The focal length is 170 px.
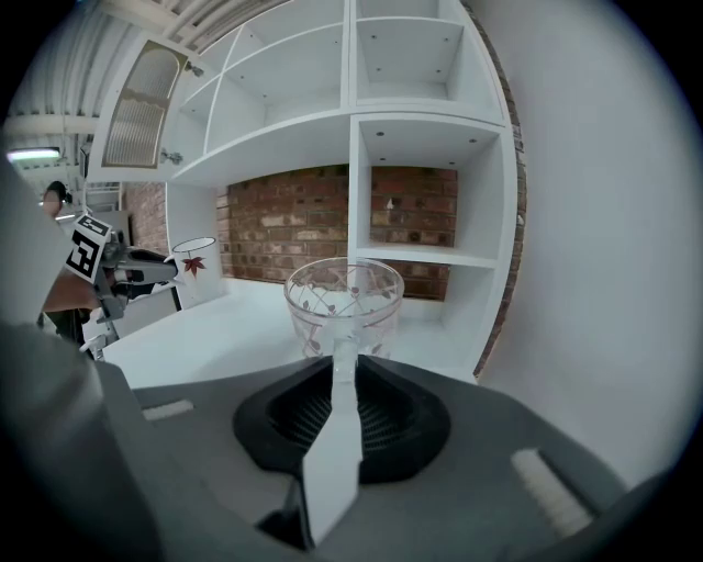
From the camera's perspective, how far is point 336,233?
1.983 ft

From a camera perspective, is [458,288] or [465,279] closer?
[465,279]

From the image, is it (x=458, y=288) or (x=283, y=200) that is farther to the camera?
(x=283, y=200)

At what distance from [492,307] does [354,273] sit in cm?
29.5

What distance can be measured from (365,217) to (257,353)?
16.56 inches

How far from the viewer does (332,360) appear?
0.330ft

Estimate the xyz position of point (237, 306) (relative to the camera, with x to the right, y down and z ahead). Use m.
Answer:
(-0.444, 0.130, 0.592)

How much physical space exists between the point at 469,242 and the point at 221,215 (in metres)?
1.036

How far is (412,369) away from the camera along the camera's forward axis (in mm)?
81

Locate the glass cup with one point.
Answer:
(343, 305)

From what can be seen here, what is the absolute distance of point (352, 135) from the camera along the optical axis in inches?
9.36

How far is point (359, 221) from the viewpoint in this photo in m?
0.299

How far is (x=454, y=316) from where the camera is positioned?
40.2 centimetres

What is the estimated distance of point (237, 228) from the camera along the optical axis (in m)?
0.701

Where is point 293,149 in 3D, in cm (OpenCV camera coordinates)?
(-14.0, -32.2, 35.8)

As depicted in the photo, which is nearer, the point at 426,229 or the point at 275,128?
the point at 275,128

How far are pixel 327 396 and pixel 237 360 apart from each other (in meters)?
0.368

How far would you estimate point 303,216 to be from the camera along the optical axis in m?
0.615
